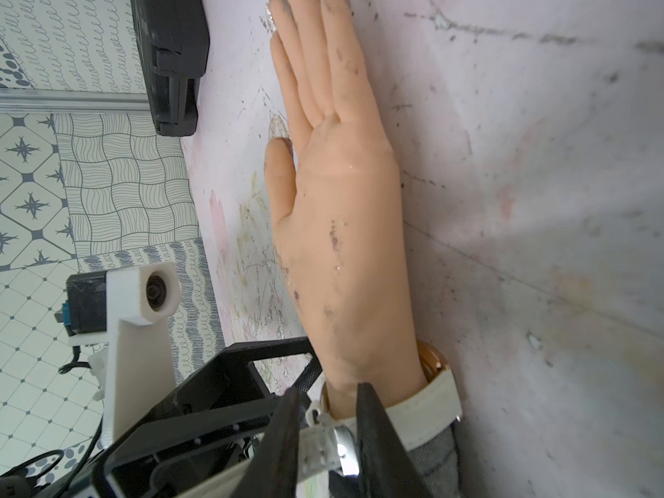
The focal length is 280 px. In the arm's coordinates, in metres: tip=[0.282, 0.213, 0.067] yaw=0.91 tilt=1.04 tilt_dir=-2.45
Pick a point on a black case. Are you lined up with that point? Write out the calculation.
Black case: pixel (171, 28)
Going straight down, the gripper lands at: (426, 352)
Error right in the picture ~ -0.326 m
Error up in the picture ~ 0.198 m
Picture right, in the arm's axes = (cos(yaw), sin(yaw)) = (cos(0.91), sin(0.91)) = (0.614, 0.790)
Picture up, in the arm's axes = (-sin(yaw), cos(yaw)) = (-0.790, 0.614)
Move = error right * picture right + error up * picture up = -0.326 * (0.614, 0.790) + 0.198 * (-0.790, 0.614) = (-0.357, -0.136) m
Target = tip + move = (0.282, 0.213) + (-0.357, -0.136) = (-0.075, 0.077) m
Distance to move = sqrt((-0.357)**2 + (-0.136)**2) = 0.382 m
Lined up (within 0.02 m)? 0.382 >= 0.02, so no
